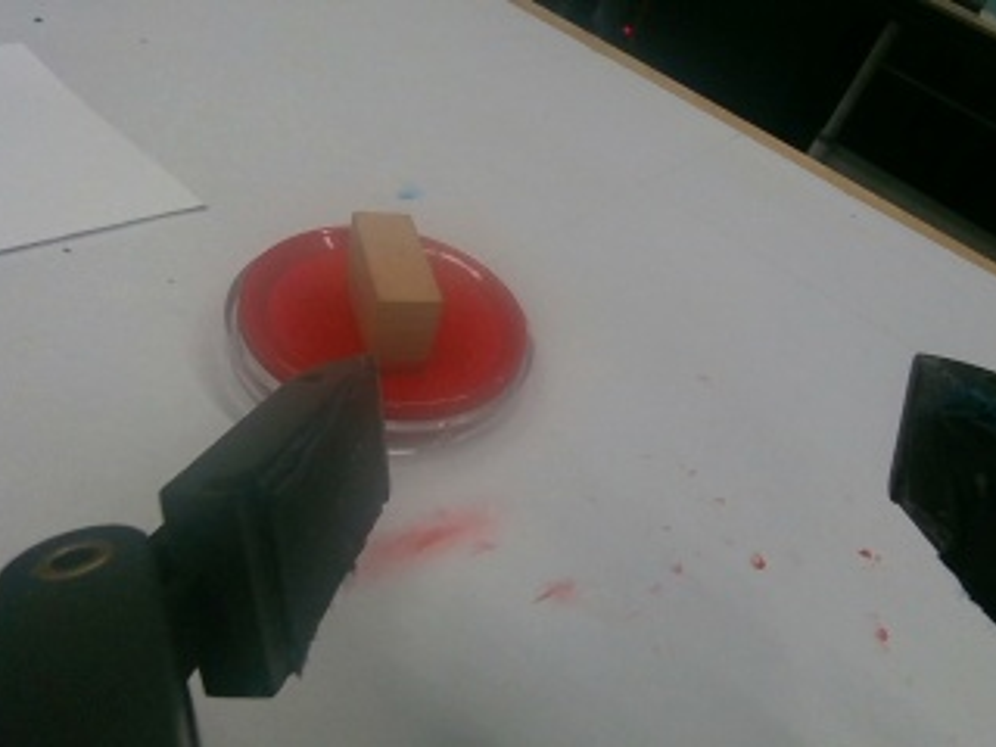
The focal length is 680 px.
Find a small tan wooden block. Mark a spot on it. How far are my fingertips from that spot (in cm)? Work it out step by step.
Where the fingertips would meet: at (640, 412), depth ≈ 11.2 cm
Small tan wooden block: at (393, 284), depth ≈ 15.5 cm
Ahead = object depth - fingertip depth = 15.5 - 11.2 = 4.3 cm
Right of the fingertips ≈ -5.3 cm
Down from the fingertips ≈ -2.7 cm
Straight-line distance = √(ahead² + right² + down²) = √(4.3² + (-5.3)² + (-2.7)²) = 7.3 cm
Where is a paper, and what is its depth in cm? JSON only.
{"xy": [42, 178], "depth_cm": 19.5}
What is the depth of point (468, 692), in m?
0.132
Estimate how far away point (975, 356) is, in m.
0.321
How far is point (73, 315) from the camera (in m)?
0.165
